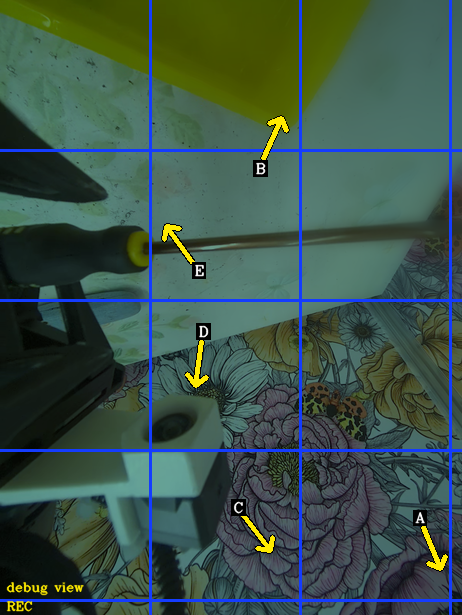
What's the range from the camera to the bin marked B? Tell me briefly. 19.9 centimetres, roughly.
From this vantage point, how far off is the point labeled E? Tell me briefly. About 33.8 centimetres.
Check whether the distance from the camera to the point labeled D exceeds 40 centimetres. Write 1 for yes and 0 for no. 1
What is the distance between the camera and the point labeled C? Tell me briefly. Roughly 52.1 centimetres.
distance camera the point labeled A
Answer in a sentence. I'd say 48.8 centimetres.
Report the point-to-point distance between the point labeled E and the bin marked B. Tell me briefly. About 19.1 centimetres, straight-line.
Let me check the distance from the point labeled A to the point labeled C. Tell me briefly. Just about 26.9 centimetres.
